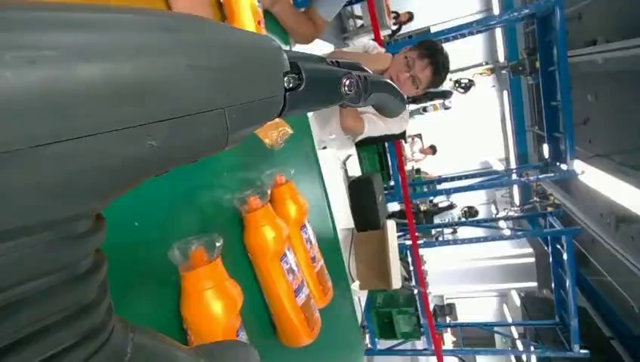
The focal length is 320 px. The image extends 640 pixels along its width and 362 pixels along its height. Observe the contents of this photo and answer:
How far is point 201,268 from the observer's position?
0.382m

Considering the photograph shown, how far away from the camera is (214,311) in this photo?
37.7 centimetres

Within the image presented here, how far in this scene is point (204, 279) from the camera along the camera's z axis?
1.252 ft

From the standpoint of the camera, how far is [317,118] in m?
1.034
